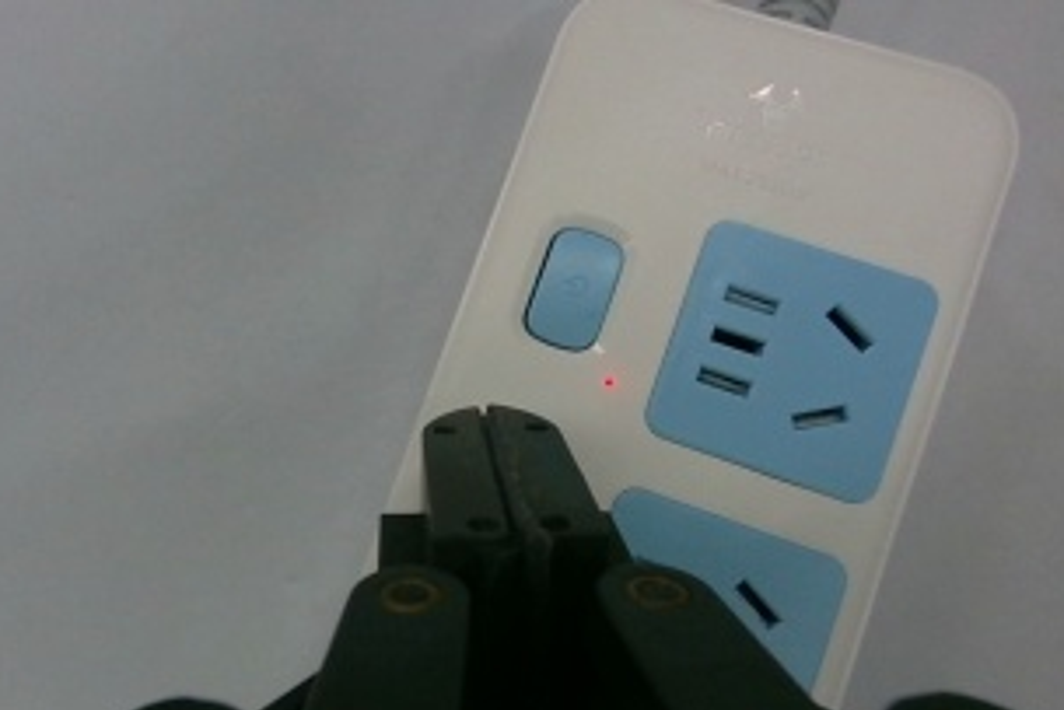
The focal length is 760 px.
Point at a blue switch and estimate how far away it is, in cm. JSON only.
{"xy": [575, 292], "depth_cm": 11.5}
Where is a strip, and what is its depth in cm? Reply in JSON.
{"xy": [733, 159], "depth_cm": 11.4}
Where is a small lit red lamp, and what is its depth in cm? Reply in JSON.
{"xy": [610, 379], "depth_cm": 11.3}
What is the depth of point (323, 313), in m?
0.148
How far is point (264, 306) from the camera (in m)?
0.149
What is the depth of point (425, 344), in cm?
14.6
